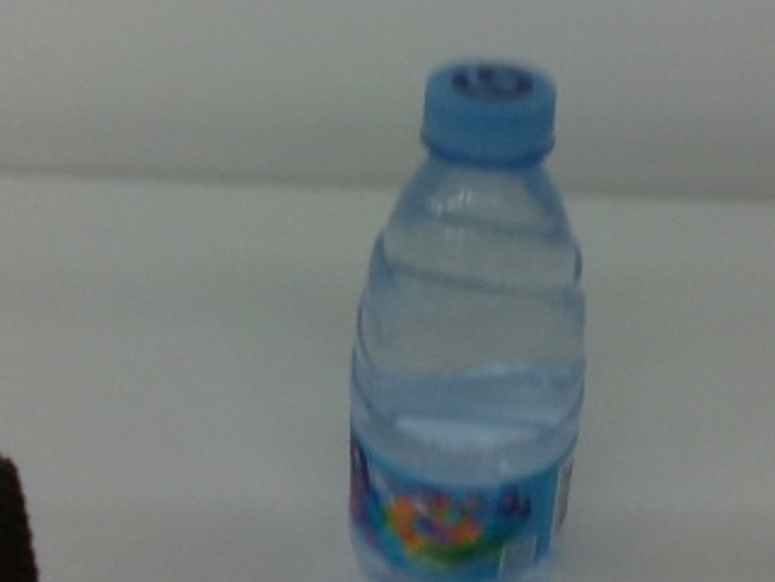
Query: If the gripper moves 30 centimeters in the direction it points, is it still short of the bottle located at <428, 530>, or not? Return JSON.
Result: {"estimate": false}
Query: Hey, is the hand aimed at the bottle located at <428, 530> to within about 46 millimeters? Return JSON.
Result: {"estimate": false}
